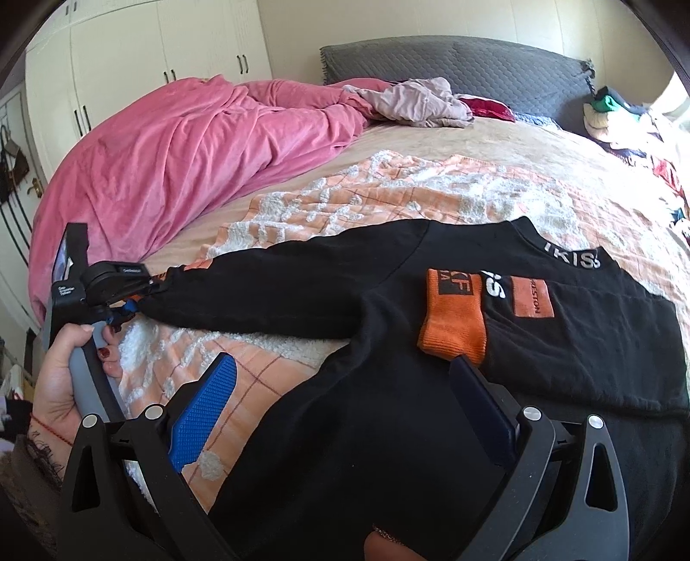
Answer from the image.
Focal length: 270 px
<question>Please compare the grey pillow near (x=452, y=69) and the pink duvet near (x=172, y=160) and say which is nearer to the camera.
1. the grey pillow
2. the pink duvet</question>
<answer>2. the pink duvet</answer>
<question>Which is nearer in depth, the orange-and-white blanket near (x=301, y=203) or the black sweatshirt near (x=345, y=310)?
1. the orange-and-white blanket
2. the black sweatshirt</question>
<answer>2. the black sweatshirt</answer>
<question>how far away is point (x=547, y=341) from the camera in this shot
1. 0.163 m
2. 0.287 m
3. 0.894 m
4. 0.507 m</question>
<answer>1. 0.163 m</answer>
